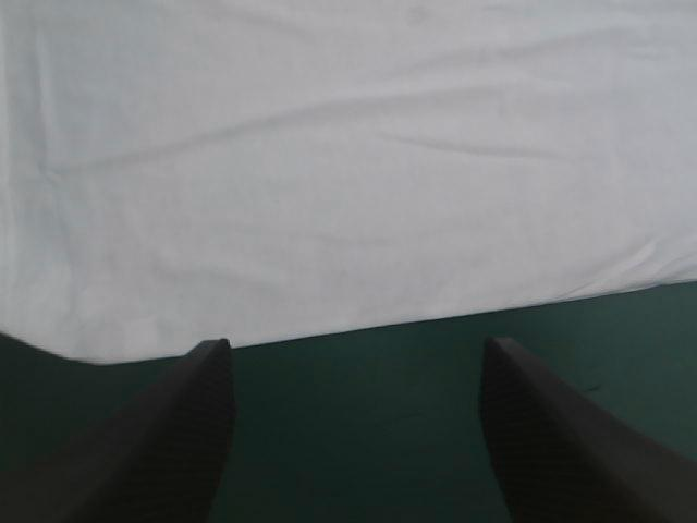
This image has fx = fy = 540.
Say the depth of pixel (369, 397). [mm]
Approximately 280 millimetres.
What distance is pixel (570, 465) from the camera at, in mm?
Somewhere near 78 millimetres.
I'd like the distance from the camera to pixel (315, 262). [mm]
Maybe 292 millimetres.
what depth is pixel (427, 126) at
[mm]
Around 282 millimetres.
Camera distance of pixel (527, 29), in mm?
Pixel (527, 29) sits about 275 millimetres away.
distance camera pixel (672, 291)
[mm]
Around 251 millimetres.
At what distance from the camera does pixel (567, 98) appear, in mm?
I'd say 270 millimetres.
